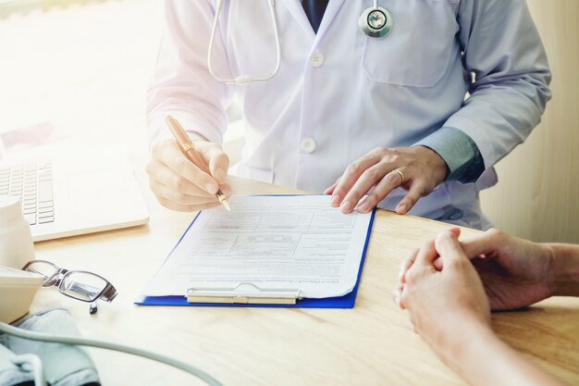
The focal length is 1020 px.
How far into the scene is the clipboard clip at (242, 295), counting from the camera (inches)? Depth: 40 inches.
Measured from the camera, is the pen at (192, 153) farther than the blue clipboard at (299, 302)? yes
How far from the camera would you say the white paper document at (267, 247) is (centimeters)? Approximately 111 centimeters.
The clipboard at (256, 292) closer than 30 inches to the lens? no
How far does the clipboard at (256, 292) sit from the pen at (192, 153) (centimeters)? Straight line: 26 centimeters.
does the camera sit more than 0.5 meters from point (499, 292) yes
